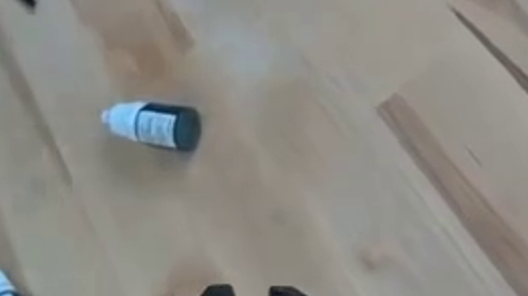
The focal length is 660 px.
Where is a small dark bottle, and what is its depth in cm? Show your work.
Location: (156, 123)
Opposite edges: (103, 117), (201, 131)
Apparent size = √((201 − 103)² + (131 − 117)²) = 99 px
True size ≈ 4.4 cm
Distance from the camera = focal length × true size ÷ apparent size = 660 × 4.4 ÷ 99 = 29.3 cm
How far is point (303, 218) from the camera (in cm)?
25.5
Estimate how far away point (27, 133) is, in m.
0.339
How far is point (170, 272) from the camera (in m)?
0.280
